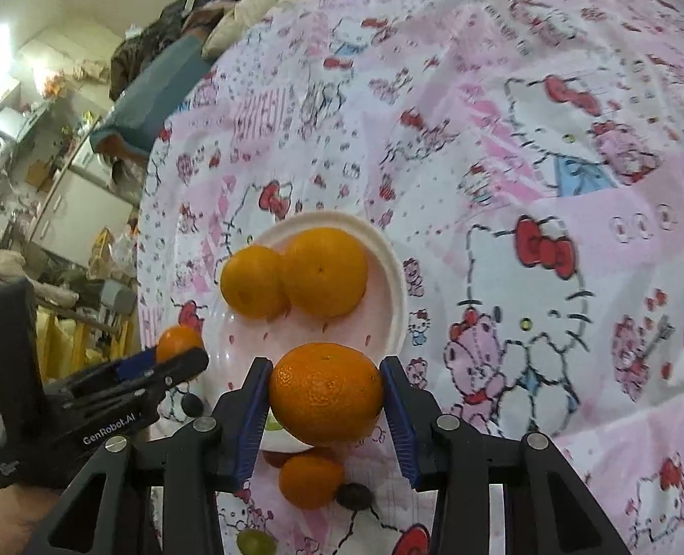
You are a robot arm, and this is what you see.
**Camera-to-point at <103, 196> range?**
194.2 cm

**The smaller orange fruit located at <311, 481> is how far from the camera?**
16.4 cm

**How far does the dark round fruit located at <355, 497> lie from the point of view of this shot?**
16.2 cm

**am i right that the point at <499, 449> is further from camera than the point at <485, 261>
Write 1 for yes and 0 for no.**
0

**what depth is the green grape located at <255, 544> at**
16.4 cm

**Depth-wise, the point at <97, 191> or the point at <352, 303>: which comes first?**
The point at <352, 303>

